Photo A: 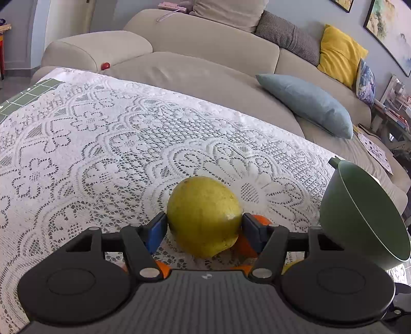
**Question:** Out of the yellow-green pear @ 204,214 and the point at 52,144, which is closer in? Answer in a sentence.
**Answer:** Pretty sure it's the yellow-green pear @ 204,214.

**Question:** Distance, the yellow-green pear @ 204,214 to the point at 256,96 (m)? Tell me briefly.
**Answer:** Close to 0.603 m.

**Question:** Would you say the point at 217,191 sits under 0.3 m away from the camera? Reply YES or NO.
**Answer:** YES

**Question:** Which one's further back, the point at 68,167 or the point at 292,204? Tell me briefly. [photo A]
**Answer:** The point at 292,204, I'd say.

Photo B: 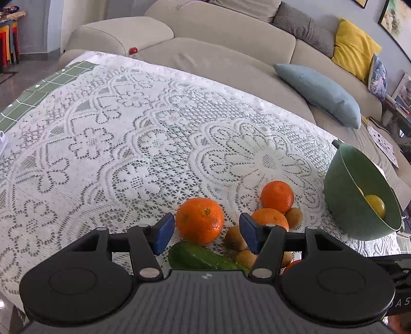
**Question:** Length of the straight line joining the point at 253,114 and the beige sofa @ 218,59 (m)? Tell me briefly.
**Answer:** ~0.391 m

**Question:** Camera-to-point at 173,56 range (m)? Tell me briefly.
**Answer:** Depth: 0.572 m.

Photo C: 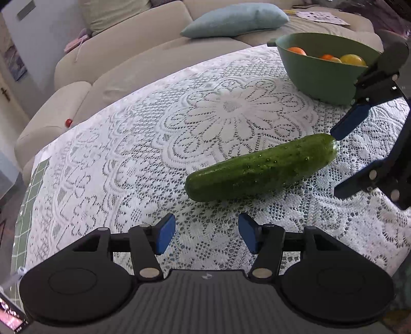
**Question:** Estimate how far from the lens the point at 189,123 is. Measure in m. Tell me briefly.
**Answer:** 0.291 m.

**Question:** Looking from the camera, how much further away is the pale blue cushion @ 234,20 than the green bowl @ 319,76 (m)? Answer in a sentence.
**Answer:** It's 0.383 m deeper.

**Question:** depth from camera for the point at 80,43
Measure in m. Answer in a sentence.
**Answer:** It's 0.842 m away.

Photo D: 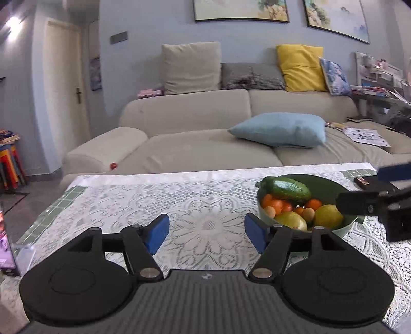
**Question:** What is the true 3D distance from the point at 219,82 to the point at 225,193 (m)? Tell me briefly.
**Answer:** Best guess: 1.110 m.

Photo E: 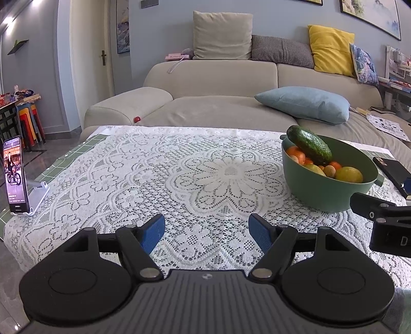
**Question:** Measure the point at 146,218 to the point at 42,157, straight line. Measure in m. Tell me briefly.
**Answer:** About 2.191 m apart.

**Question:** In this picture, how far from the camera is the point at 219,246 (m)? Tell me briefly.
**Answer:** Close to 0.244 m.

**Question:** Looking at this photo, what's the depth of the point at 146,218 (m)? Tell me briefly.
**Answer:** Estimated at 0.292 m.

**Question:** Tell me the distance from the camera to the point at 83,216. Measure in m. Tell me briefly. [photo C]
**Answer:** Maybe 0.227 m.

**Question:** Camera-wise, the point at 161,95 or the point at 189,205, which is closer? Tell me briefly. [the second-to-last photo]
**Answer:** Looks like the point at 189,205.

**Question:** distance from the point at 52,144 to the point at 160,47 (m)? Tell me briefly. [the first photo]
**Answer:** About 1.038 m, straight-line.

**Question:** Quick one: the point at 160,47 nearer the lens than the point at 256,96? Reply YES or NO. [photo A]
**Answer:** NO

